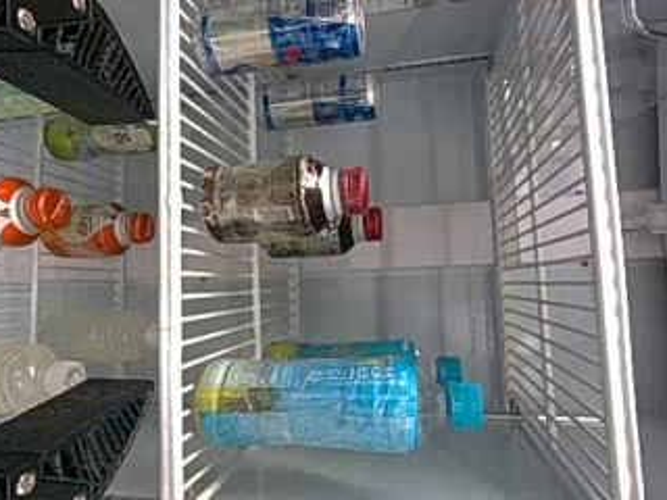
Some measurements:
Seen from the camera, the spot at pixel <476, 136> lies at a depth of 625 mm.
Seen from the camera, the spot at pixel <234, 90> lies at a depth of 465 mm.
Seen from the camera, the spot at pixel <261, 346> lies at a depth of 471 mm.
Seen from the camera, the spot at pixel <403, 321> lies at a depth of 631 mm.
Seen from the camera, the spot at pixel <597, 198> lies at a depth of 269 mm.
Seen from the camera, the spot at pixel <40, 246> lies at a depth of 576 mm.
